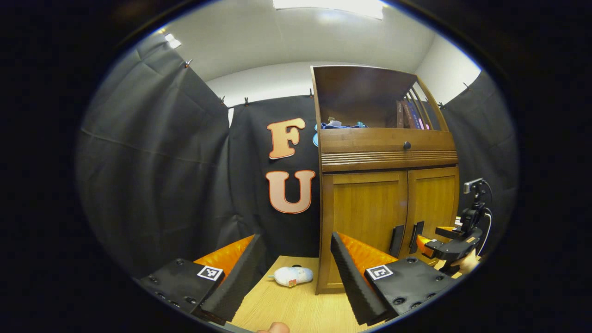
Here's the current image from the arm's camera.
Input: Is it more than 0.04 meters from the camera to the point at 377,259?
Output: yes
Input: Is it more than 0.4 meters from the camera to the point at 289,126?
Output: yes
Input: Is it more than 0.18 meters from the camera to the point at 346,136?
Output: yes
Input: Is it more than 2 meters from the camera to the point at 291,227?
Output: no
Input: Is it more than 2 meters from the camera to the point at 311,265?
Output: no
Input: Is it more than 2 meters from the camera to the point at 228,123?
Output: no
